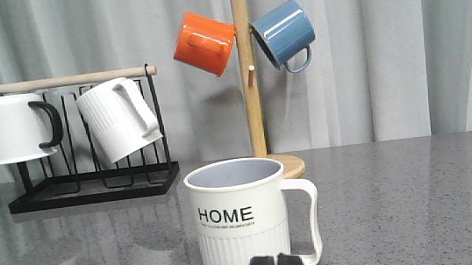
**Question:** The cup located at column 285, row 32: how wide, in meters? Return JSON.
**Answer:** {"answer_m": 0.073}

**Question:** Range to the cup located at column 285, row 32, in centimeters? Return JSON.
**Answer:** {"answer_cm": 59.5}

